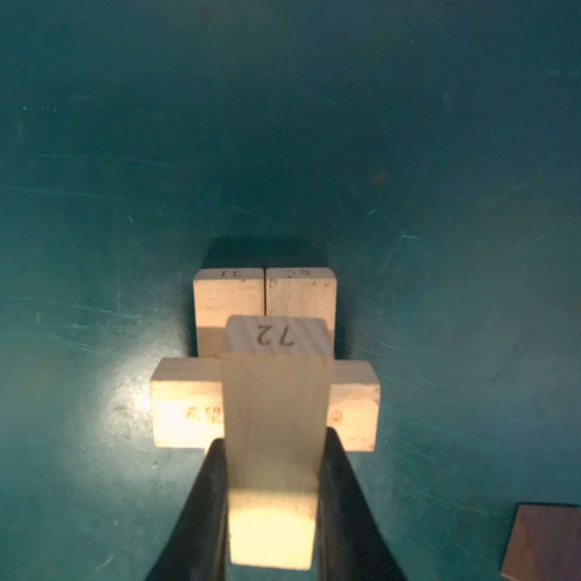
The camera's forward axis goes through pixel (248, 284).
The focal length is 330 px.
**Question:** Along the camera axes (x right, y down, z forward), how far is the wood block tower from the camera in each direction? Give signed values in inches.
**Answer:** (-0.9, 1.8, 4.3)

